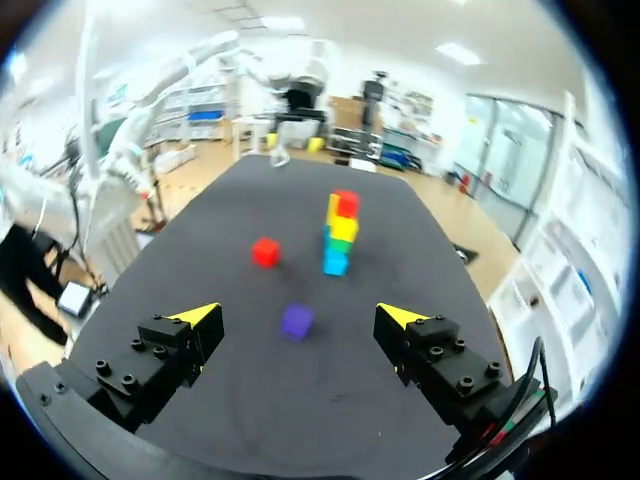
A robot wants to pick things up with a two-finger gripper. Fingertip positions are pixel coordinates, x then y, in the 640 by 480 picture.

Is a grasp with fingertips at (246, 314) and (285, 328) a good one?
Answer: No

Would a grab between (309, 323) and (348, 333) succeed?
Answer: No

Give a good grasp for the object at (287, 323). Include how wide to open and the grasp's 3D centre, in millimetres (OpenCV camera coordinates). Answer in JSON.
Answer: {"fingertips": [[278, 317], [316, 333]], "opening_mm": 51, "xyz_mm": [-11, 113, 242]}

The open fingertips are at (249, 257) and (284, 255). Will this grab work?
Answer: Yes

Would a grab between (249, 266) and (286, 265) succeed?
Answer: No

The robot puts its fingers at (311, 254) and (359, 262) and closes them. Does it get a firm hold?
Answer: No

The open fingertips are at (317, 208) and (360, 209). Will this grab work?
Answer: Yes

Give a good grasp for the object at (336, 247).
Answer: [[320, 211], [364, 220]]

